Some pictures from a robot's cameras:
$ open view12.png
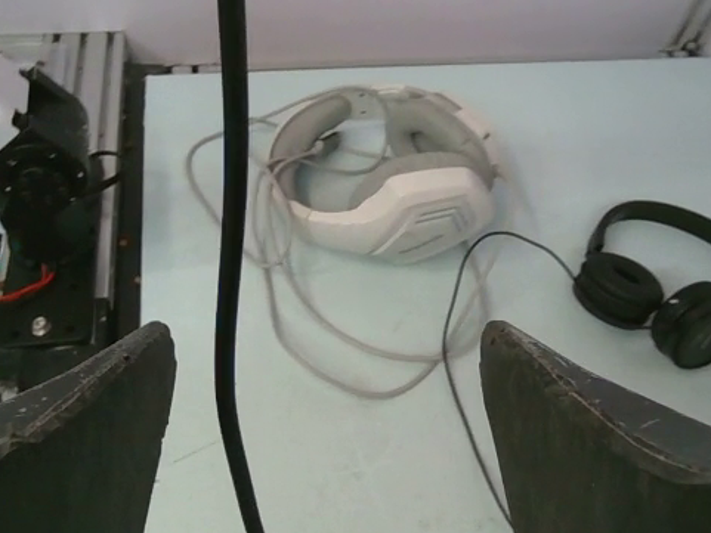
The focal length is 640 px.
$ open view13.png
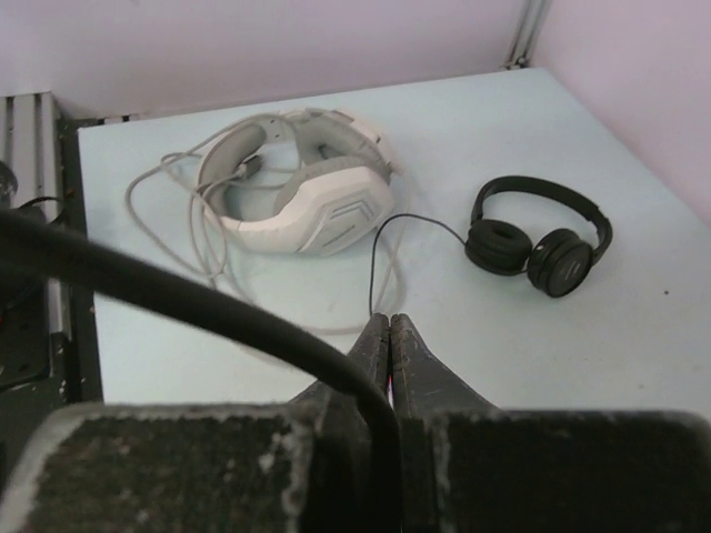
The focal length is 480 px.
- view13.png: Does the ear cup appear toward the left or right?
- right
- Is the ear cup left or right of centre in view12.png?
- right
